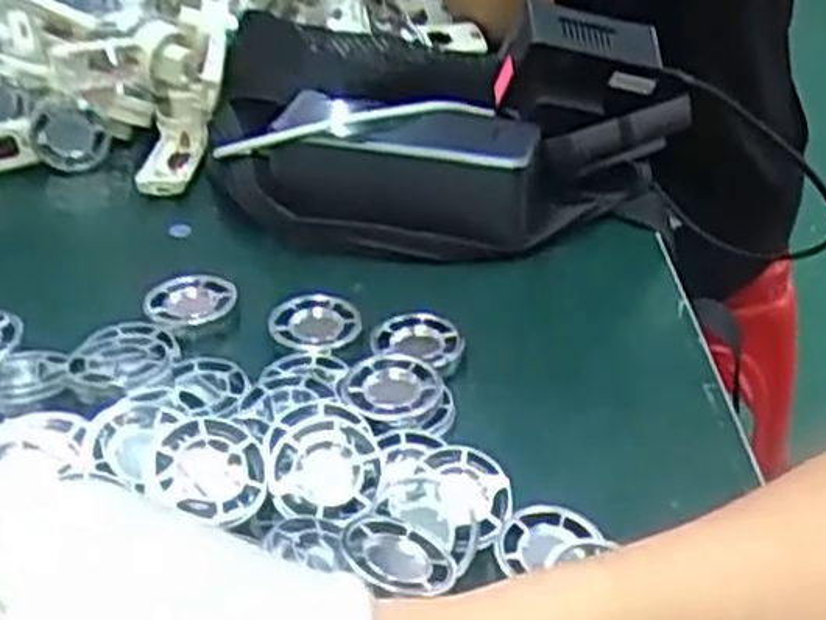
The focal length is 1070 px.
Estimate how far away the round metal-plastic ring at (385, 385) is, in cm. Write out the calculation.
Endpoints: (338, 389), (444, 389)
True size ≈ 4.2 cm
Apparent size = 444 − 338 = 106 px
Depth = focal length × true size ÷ apparent size = 1070 × 4.2 ÷ 106 = 42.4 cm
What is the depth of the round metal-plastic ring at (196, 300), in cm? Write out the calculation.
Endpoints: (142, 302), (238, 298)
True size ≈ 4.2 cm
Apparent size = √((238 − 142)² + (302 − 298)²) = 96 px
Depth = focal length × true size ÷ apparent size = 1070 × 4.2 ÷ 96 = 46.8 cm
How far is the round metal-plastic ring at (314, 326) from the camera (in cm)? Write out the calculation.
Endpoints: (267, 322), (362, 322)
True size ≈ 4.2 cm
Apparent size = 362 − 267 = 95 px
Depth = focal length × true size ÷ apparent size = 1070 × 4.2 ÷ 95 = 47.3 cm
